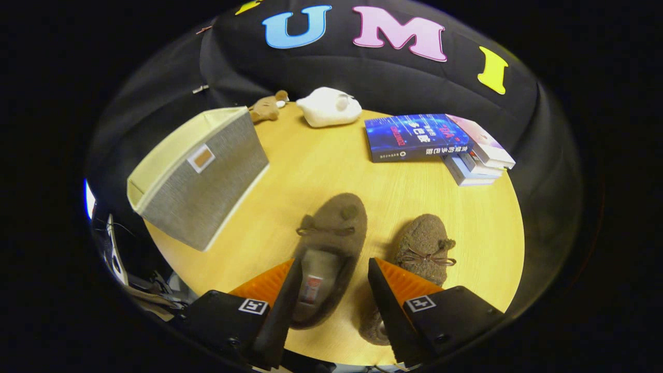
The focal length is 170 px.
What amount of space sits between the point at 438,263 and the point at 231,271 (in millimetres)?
318

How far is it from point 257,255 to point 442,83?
2.716 ft

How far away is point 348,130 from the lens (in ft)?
1.57

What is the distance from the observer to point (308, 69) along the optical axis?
0.53 meters

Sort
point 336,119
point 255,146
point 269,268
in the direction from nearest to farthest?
point 269,268 → point 255,146 → point 336,119

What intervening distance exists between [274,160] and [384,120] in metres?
0.33

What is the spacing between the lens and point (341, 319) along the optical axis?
0.18m

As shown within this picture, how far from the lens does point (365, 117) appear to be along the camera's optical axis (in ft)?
1.80

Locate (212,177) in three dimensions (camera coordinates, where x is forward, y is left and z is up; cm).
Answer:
(22.8, 20.6, 2.9)

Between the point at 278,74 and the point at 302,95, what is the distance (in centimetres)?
18.8

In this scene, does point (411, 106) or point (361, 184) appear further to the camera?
point (411, 106)

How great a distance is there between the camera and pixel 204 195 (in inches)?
8.78

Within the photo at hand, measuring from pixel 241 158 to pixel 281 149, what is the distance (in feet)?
0.51

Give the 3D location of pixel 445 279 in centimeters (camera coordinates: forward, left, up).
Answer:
(15.2, -13.7, -12.3)

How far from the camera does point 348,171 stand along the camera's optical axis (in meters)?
0.37

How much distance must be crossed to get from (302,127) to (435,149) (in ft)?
1.30

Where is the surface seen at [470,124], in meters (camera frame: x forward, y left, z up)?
(0.387, -0.449, 0.266)

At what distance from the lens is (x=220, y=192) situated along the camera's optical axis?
0.847 feet

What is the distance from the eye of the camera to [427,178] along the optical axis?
35.1cm

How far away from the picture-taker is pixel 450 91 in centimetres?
42.7

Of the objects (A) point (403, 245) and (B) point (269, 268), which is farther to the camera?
(B) point (269, 268)

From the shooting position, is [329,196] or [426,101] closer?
[329,196]

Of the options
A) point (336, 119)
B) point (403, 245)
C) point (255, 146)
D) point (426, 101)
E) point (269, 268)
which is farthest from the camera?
point (426, 101)
